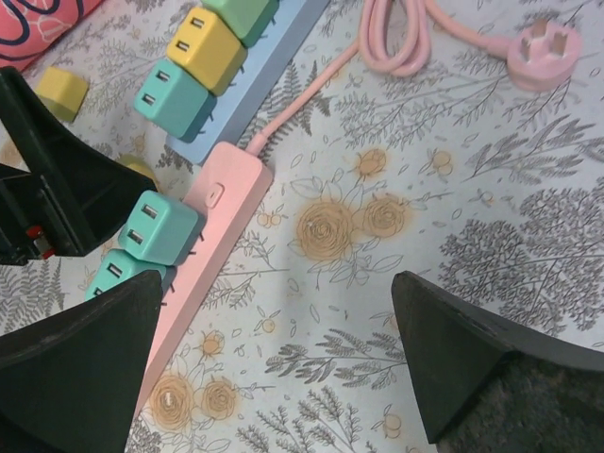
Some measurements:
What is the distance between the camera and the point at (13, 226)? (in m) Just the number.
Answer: 0.211
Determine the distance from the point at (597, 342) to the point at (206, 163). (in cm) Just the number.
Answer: 26.2
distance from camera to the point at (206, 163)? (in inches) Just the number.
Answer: 11.7
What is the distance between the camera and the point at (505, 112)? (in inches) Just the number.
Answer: 10.3
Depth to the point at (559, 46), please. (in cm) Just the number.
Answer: 23.5
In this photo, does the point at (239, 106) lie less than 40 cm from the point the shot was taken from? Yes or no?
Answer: yes
